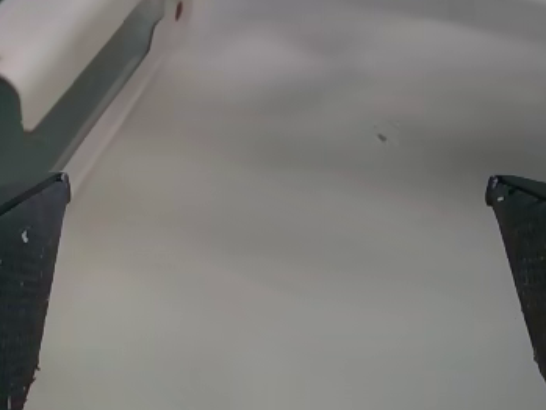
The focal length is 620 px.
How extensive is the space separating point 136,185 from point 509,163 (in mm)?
226

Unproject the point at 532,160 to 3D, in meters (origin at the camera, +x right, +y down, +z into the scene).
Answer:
(0.161, -0.028, 0.394)

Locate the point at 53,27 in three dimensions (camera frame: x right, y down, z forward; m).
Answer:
(-0.069, -0.056, 0.186)

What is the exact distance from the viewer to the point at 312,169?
1.195 ft

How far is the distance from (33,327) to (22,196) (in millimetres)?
18

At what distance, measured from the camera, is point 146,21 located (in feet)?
1.14

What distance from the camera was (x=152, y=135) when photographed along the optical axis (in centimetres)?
36.4

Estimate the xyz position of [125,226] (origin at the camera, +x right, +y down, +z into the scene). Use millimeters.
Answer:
(-78, 11, 323)

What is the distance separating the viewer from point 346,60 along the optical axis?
429 mm

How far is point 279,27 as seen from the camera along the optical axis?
0.44m

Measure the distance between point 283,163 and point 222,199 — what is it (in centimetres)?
4.5

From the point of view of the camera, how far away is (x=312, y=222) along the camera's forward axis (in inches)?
13.43

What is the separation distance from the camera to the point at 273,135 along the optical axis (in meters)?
0.38

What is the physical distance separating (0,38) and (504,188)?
151 millimetres

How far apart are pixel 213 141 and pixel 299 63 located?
96 millimetres

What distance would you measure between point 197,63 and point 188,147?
0.08 metres

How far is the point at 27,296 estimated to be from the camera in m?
0.08

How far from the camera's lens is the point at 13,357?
0.253 feet
